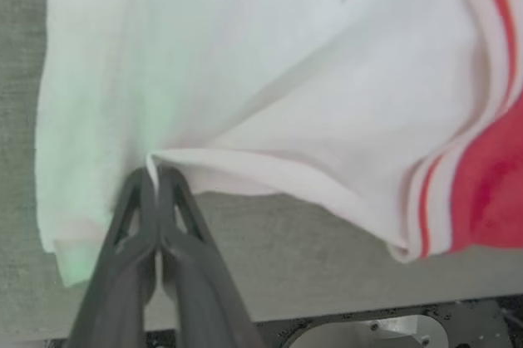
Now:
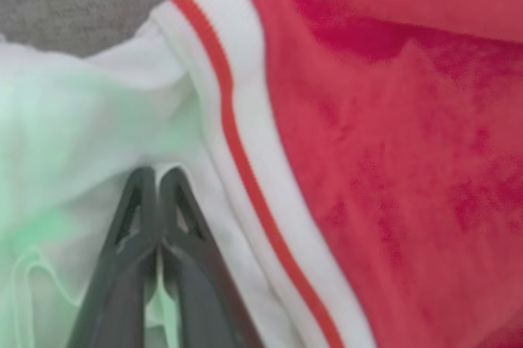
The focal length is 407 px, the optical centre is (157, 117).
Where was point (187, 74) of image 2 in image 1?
moved
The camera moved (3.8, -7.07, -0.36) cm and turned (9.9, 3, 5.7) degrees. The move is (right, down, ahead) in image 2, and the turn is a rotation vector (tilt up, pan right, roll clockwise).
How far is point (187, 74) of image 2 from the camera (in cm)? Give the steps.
Same point in image 1: it moved, so can't triangulate
Estimated depth: about 10.4 cm
